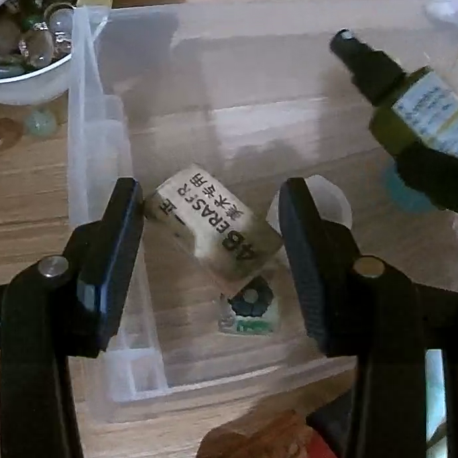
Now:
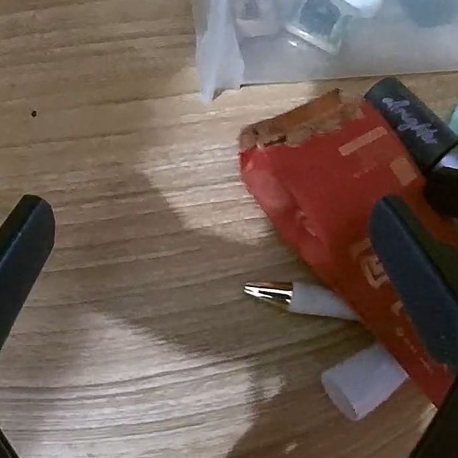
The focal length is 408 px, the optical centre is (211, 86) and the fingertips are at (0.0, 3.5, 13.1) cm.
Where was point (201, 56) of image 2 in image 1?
[112, 378]
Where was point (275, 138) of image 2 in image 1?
out of view
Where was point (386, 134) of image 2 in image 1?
out of view
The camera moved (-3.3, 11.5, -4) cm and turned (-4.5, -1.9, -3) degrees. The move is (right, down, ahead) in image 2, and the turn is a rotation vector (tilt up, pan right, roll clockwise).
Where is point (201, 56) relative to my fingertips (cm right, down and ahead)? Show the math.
Same point in image 1: (112, 378)
Lens distortion: too large to triangulate
Depth by eye ≈ 16.5 cm
Right of the camera = (x - centre x) · depth / focal length = (201 - 211) · 16.5 / 408 = -0.4 cm
Down from the camera = (y - centre y) · depth / focal length = (56 - 86) · 16.5 / 408 = -1.2 cm
Offset = (right, down, depth) - fingertips = (-0.4, -1.2, 16.5) - (0.0, 3.5, 13.1) = (-0.4, -4.7, 3.4) cm
Would the fingertips close on that exact spot? no
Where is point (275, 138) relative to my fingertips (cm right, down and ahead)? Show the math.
Same point in image 1: out of view, so can't triangulate
Depth by eye ≈ 14.3 cm
Right of the camera = (x - centre x) · depth / focal length = (275 - 211) · 14.3 / 408 = 2.2 cm
Down from the camera = (y - centre y) · depth / focal length = (138 - 86) · 14.3 / 408 = 1.8 cm
Offset = (right, down, depth) - fingertips = (2.2, 1.8, 14.3) - (0.0, 3.5, 13.1) = (2.2, -1.7, 1.2) cm
Would the fingertips close on that exact spot? no
